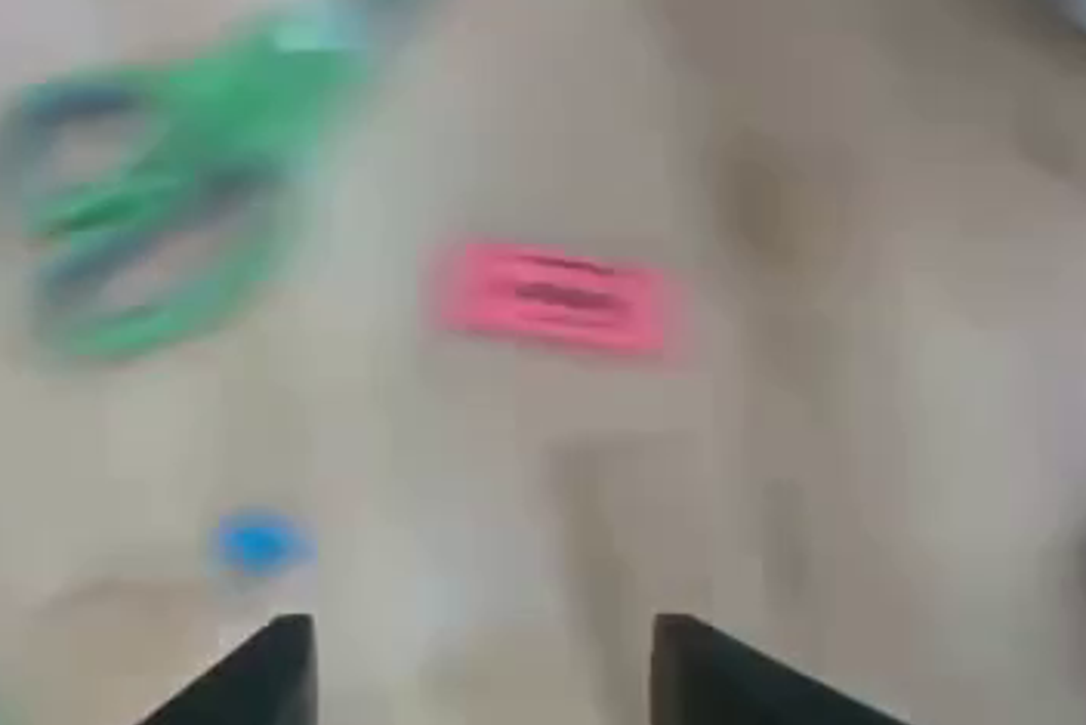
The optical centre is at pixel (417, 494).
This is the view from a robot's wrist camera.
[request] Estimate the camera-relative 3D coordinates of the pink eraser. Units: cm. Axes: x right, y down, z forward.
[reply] (3.5, -4.5, 23.5)
